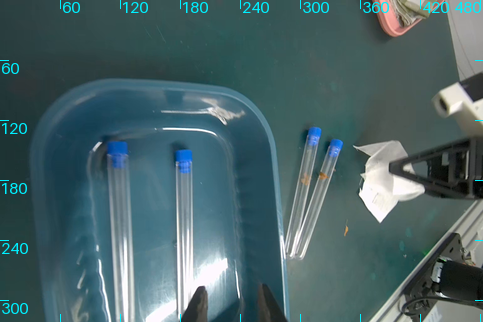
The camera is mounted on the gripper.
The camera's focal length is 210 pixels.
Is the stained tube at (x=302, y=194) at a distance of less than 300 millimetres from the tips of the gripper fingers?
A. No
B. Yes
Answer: B.
